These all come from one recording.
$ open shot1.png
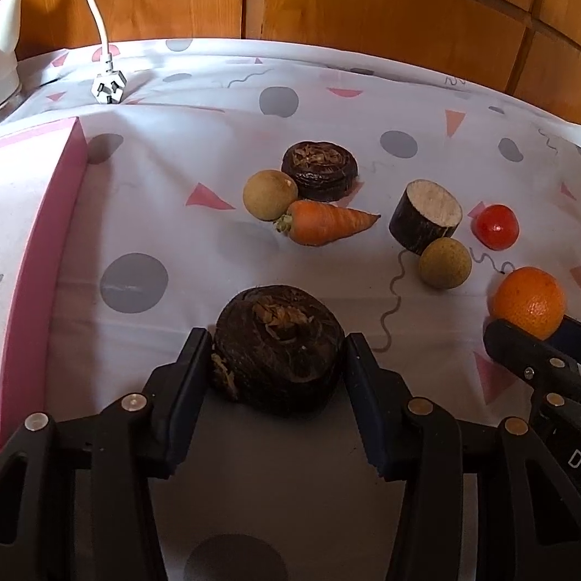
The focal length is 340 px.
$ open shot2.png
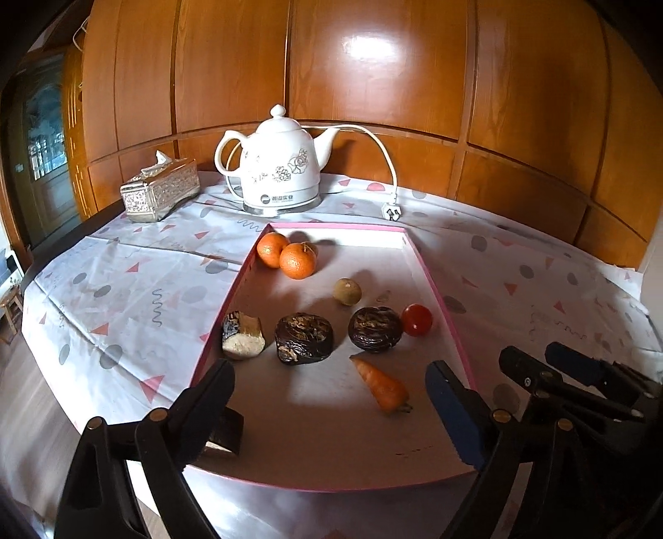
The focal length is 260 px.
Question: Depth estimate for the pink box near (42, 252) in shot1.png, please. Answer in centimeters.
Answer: Approximately 11.2 centimetres.

